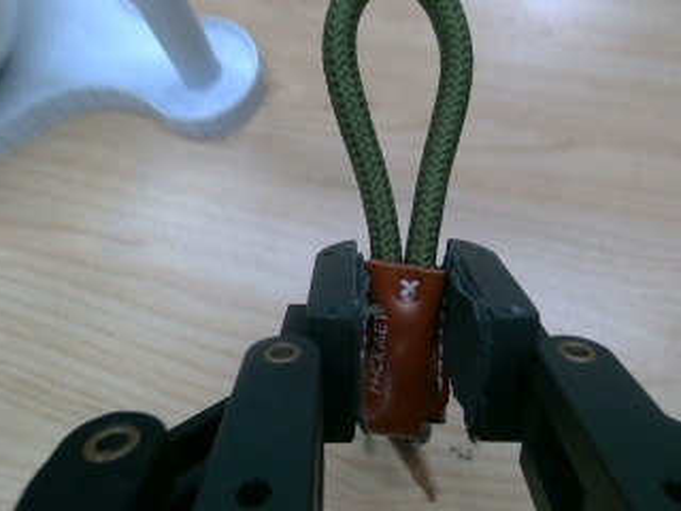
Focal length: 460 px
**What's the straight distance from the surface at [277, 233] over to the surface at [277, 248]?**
0.3 inches

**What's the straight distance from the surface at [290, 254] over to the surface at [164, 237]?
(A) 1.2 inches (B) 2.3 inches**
(B) 2.3 inches

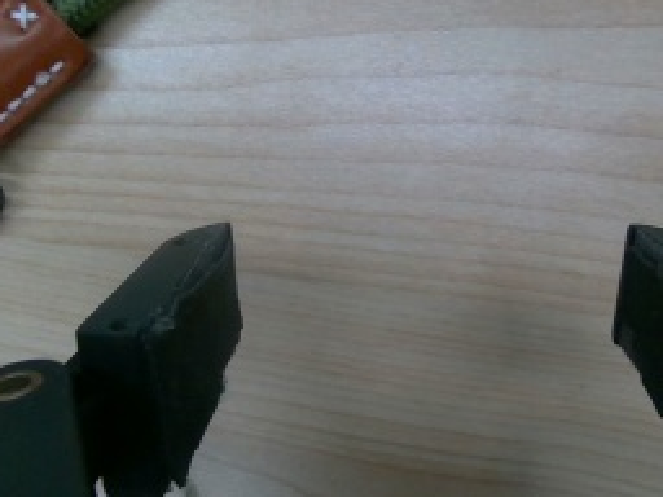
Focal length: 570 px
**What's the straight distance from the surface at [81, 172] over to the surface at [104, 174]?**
0.2 inches

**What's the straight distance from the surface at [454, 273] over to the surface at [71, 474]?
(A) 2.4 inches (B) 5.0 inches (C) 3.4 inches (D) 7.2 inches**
(C) 3.4 inches

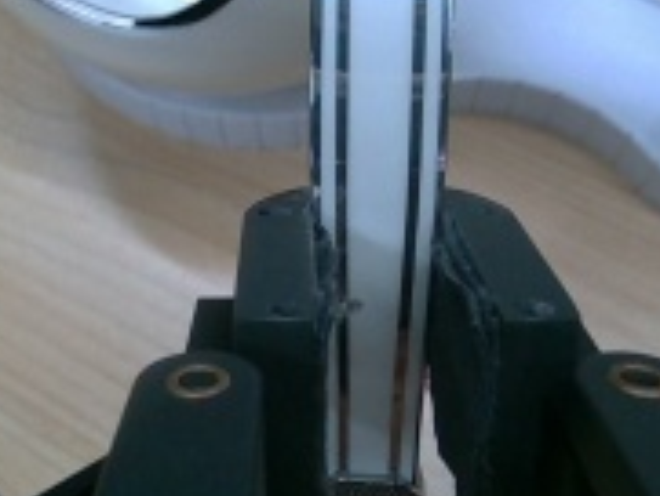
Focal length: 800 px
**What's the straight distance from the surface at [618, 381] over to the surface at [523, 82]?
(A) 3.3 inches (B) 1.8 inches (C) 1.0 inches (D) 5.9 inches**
(D) 5.9 inches

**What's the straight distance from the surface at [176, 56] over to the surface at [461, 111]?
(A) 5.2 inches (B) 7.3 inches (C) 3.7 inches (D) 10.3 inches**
(C) 3.7 inches

